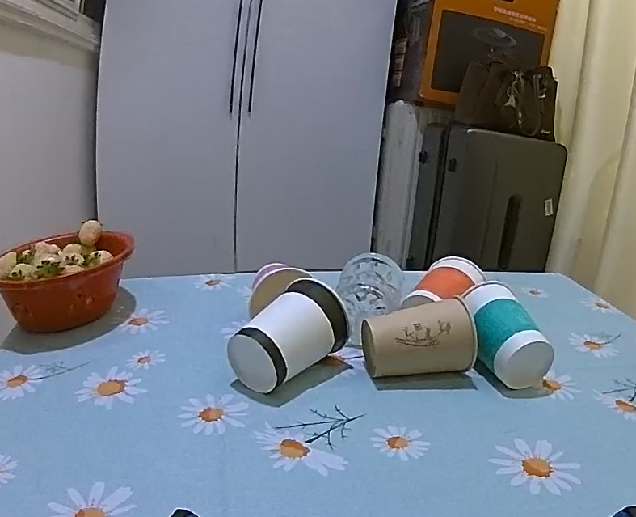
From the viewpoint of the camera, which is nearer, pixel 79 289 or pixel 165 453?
pixel 165 453

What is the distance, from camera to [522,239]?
140.8 centimetres

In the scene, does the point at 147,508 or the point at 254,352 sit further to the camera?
the point at 254,352

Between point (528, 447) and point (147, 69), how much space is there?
1.67 metres

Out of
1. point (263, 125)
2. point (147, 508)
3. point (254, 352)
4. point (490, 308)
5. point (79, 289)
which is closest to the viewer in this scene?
point (147, 508)

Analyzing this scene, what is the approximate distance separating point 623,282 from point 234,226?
4.237ft

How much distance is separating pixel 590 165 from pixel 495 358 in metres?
1.14

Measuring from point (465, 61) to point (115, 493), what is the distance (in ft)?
5.04

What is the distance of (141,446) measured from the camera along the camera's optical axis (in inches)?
12.74

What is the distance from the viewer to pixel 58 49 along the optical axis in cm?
120.7

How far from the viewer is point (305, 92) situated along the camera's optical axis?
1.70 metres

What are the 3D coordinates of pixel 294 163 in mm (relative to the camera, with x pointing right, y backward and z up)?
(-90, -1768, 343)

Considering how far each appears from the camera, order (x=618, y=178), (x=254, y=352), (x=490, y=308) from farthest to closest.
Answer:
(x=618, y=178) > (x=490, y=308) > (x=254, y=352)

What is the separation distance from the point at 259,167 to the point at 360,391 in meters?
1.44

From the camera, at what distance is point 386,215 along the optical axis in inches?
71.76

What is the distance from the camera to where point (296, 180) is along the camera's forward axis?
1787mm

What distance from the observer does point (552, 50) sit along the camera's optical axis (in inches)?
57.35

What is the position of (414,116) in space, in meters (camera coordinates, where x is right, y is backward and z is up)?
(0.302, -1.600, 0.480)

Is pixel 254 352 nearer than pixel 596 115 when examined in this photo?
Yes

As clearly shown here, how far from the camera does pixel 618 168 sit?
1.17 metres

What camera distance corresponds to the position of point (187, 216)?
1756 millimetres

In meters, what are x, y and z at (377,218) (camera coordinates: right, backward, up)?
(0.222, -1.891, 0.155)

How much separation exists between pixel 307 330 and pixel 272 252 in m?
1.46
